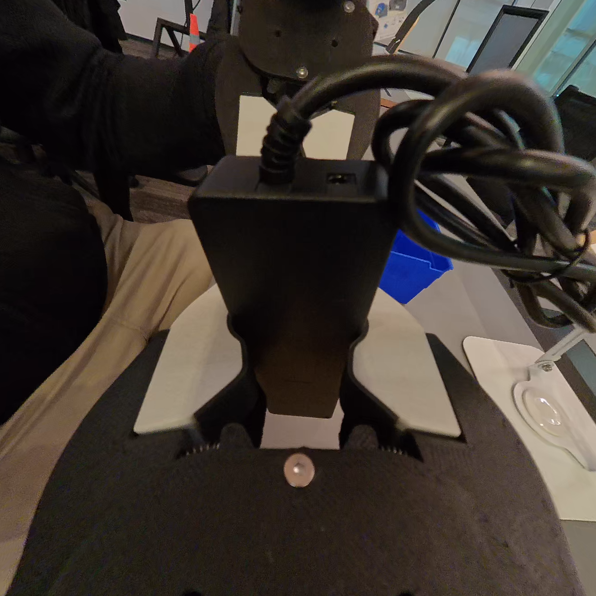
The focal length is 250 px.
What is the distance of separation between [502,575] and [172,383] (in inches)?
2.97

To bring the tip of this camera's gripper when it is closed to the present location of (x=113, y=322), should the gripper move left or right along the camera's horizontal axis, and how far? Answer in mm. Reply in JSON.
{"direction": "left", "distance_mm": 224}

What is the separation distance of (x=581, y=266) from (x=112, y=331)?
0.384 meters

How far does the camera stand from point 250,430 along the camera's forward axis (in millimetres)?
257

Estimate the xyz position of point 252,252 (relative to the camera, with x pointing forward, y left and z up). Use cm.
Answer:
(6.2, 1.1, 1.1)

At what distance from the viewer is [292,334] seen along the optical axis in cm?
9.1

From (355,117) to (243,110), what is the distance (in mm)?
62

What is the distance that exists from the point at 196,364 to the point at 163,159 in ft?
1.182

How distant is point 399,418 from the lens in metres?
0.062

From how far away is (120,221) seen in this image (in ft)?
1.304

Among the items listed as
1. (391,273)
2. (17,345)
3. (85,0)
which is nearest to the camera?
(17,345)

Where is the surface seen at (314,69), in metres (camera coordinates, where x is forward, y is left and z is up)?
(0.135, -0.009, 0.123)

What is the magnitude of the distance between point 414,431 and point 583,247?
0.210 ft

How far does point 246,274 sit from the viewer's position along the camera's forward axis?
70 mm

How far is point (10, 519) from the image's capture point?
0.212 meters

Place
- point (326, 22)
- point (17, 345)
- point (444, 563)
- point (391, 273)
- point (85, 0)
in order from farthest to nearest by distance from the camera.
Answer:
point (85, 0) > point (391, 273) > point (17, 345) > point (326, 22) > point (444, 563)

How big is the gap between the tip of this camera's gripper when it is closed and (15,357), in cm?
26.8

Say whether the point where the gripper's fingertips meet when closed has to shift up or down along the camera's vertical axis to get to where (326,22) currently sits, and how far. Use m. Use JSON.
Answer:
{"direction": "up", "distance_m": 0.138}

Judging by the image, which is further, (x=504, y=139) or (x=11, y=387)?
(x=11, y=387)

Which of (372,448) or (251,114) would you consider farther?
(251,114)

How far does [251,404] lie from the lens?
0.079 meters

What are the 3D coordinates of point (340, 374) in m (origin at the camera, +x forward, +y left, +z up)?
(0.109, -0.018, -0.033)

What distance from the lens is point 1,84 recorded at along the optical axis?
10.26 inches

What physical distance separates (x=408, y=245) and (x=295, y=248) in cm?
48.1

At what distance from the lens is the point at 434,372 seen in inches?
2.93

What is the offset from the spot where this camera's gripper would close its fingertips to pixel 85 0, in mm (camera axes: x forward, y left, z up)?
(792, 795, 1103)

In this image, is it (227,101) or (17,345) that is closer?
(227,101)
